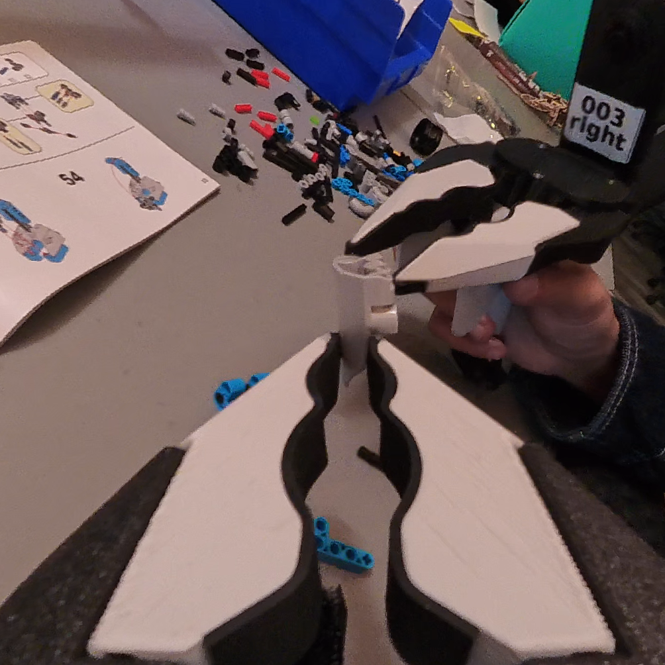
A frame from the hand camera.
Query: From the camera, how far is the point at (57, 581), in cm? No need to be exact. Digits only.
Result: 7
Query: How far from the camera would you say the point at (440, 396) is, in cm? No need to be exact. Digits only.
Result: 11
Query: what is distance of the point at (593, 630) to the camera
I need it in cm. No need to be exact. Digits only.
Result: 6
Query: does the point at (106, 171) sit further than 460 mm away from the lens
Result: No
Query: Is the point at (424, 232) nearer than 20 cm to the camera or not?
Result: No
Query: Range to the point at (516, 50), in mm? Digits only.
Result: 1324
